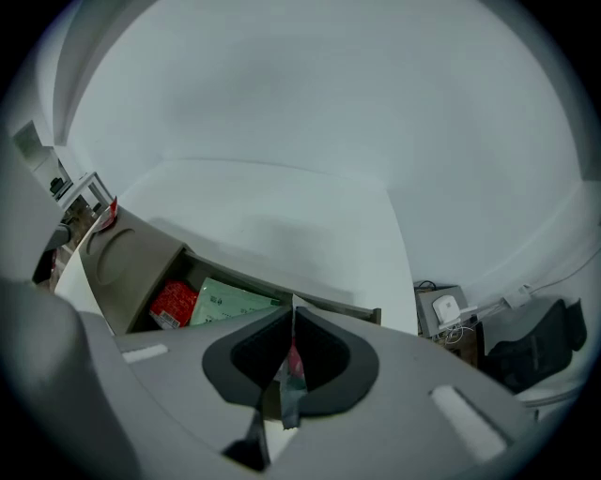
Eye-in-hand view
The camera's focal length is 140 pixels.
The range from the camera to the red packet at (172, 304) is 12 cm.
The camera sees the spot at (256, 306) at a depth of 15 cm.
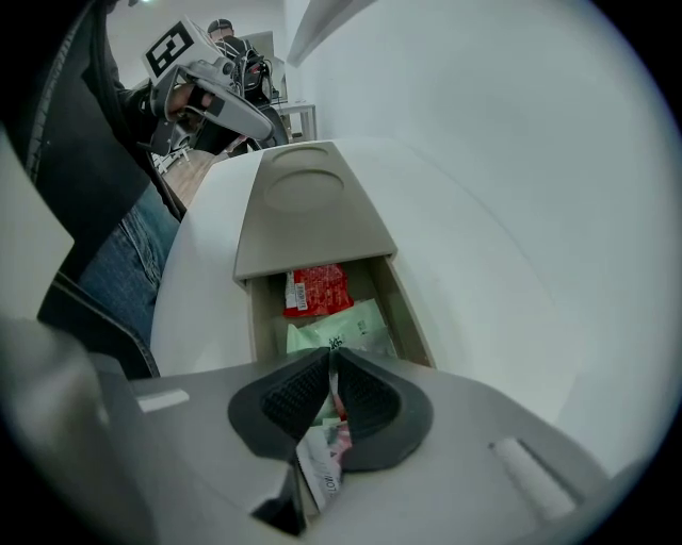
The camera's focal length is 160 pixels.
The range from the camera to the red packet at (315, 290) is 14 cm.
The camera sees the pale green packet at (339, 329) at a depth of 13 cm.
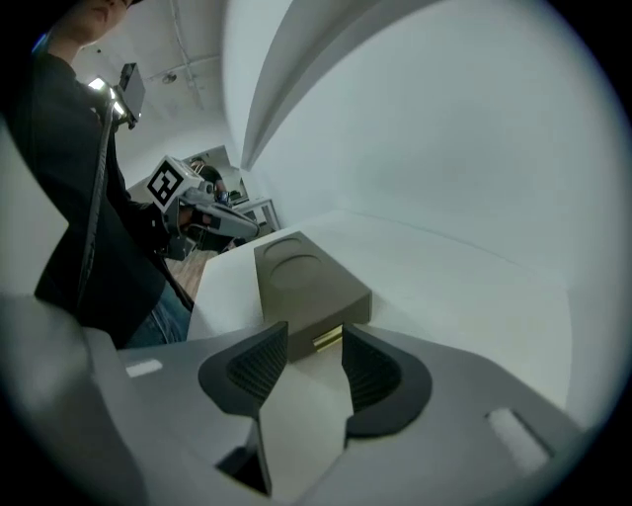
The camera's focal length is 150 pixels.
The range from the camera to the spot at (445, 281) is 21 cm.
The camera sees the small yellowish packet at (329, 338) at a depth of 16 cm.
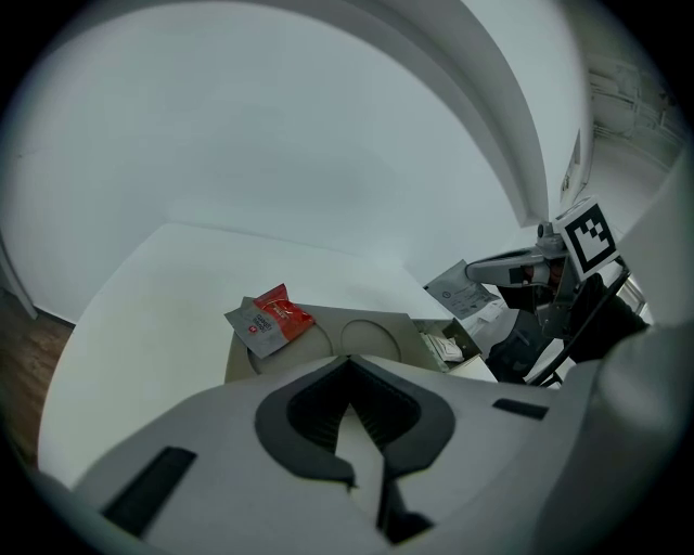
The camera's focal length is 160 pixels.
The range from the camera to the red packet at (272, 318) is 15 cm.
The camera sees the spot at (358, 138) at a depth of 33 cm.
